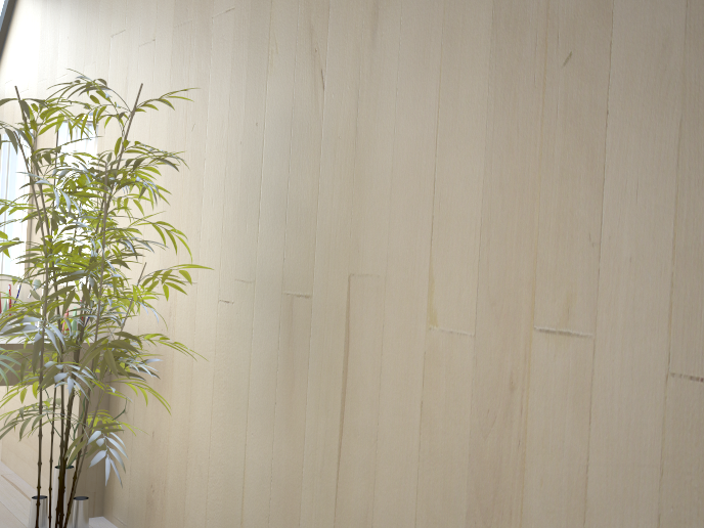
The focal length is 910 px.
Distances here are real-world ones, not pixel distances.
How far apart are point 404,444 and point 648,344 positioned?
2.69ft

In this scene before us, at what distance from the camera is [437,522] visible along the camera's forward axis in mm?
2224

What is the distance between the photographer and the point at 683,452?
165 cm

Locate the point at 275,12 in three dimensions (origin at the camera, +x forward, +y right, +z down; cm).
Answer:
(301, -25, -83)

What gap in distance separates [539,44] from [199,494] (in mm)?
2110

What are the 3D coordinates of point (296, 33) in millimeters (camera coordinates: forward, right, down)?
(2891, -177, -735)

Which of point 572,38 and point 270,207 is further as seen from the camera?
point 270,207

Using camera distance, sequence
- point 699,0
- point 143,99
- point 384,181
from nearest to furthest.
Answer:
point 699,0 < point 384,181 < point 143,99

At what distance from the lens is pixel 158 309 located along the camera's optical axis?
3.71 meters

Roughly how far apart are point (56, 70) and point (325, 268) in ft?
9.68

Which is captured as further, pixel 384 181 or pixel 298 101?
pixel 298 101

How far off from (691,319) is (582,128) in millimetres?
478

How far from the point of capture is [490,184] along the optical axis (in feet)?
6.93

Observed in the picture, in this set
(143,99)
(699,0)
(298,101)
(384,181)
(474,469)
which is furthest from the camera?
(143,99)

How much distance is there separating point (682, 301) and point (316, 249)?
51.0 inches

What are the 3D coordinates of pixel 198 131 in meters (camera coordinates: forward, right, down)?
(3.47, -0.58, -0.50)

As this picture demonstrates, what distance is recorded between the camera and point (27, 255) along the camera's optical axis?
295cm

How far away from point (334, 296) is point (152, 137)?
1.55 metres

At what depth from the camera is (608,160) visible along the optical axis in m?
1.83

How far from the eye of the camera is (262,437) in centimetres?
296

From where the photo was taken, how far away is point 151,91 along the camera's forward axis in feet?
12.7

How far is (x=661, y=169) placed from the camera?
1.72m

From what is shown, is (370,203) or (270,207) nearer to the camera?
(370,203)
